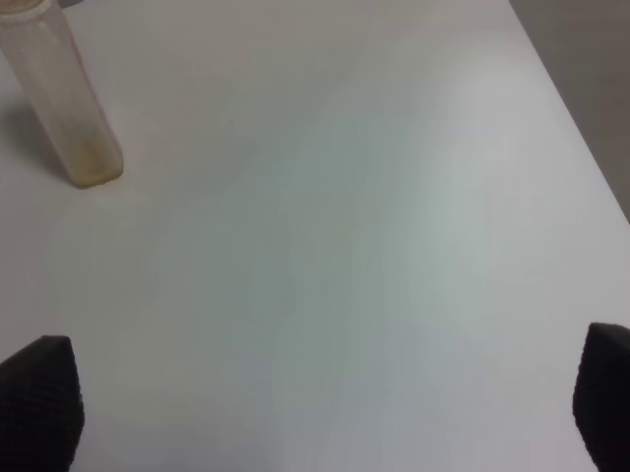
Measure the sideways offset of the bottle from the jaws. Report lengths in centimetres. Format: JSON Use signs: + is left.
Answer:
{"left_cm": 15.7}
Up or down, and how much, to bring the fingers in line with the bottle in the wrist camera picture? Report lengths in centimetres. Format: JSON Count up as positive.
Answer:
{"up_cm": 0.8}
Depth of the bottle from the viewer? Report lengths in centimetres. Format: JSON
Answer:
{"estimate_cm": 39.2}
